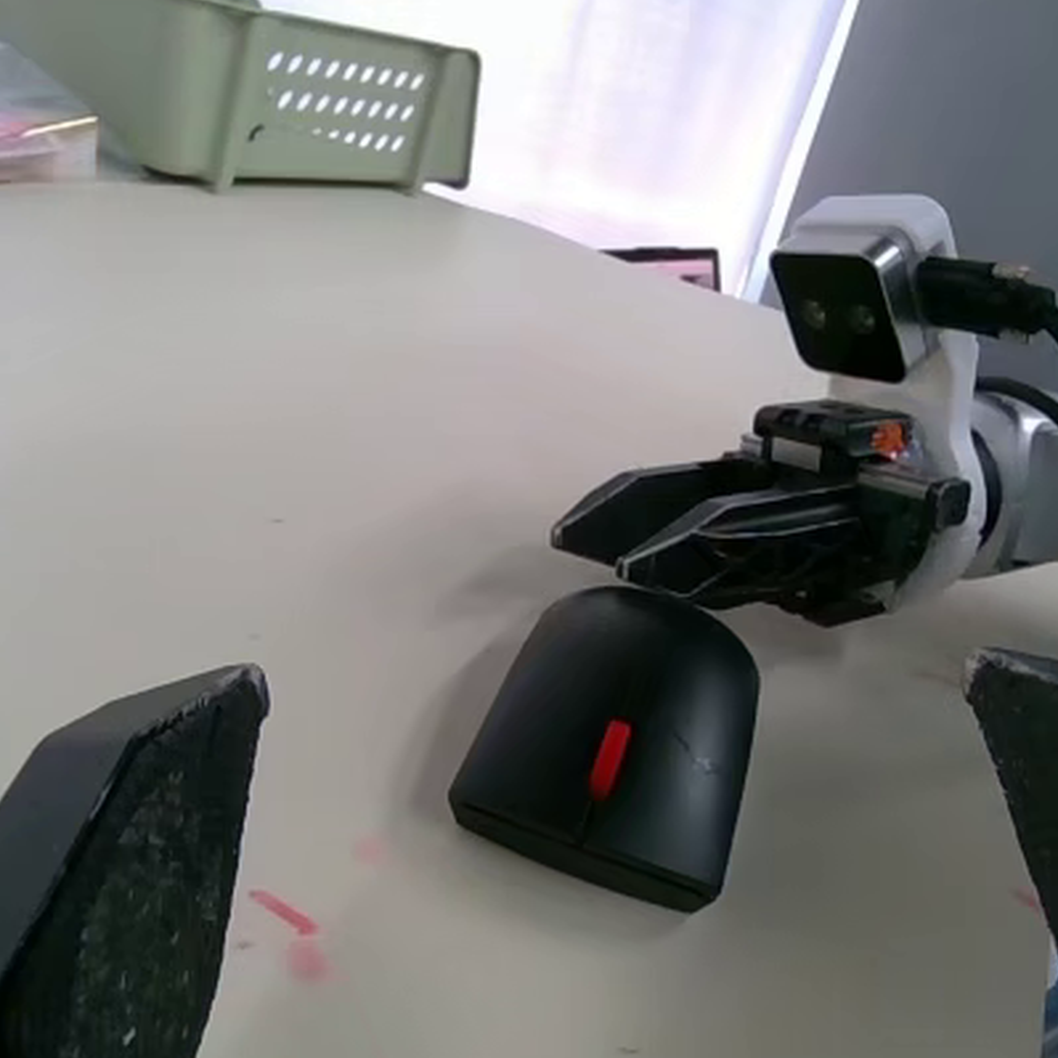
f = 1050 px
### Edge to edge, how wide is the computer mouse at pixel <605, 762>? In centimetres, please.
5.8 centimetres.

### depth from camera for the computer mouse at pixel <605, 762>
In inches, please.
8.4 inches.

